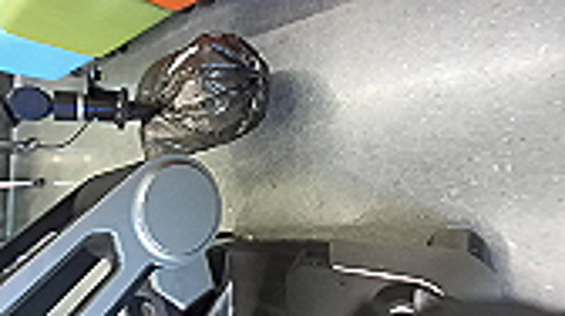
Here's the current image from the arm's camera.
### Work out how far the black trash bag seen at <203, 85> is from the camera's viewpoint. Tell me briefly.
Approximately 0.637 m.

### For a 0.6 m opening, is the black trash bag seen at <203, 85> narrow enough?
Yes

